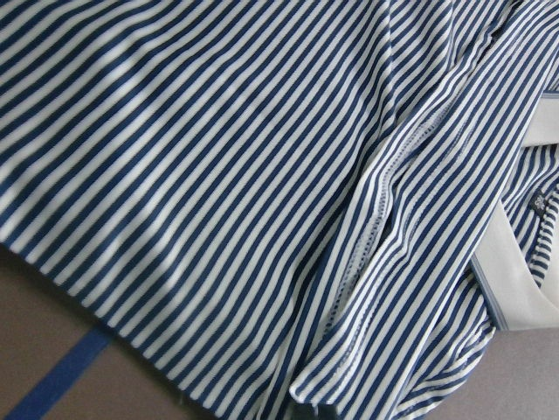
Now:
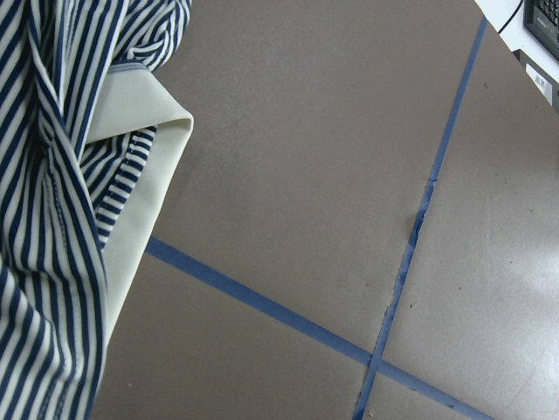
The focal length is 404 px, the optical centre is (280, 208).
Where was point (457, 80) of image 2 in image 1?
out of view
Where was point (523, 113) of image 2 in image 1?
out of view
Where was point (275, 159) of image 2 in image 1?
out of view
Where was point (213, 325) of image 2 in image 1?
out of view
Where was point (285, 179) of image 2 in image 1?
out of view
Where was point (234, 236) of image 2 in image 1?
out of view
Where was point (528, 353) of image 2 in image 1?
out of view
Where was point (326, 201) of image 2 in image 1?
out of view
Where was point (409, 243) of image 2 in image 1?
out of view
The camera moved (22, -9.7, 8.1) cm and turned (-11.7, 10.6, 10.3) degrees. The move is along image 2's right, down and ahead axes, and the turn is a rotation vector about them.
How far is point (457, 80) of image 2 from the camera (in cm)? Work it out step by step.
Match in image 1: out of view, so can't triangulate
Depth by eye ≈ 42.2 cm
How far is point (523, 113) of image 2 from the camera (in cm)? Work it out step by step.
Match in image 1: out of view, so can't triangulate
Depth by eye ≈ 49.5 cm
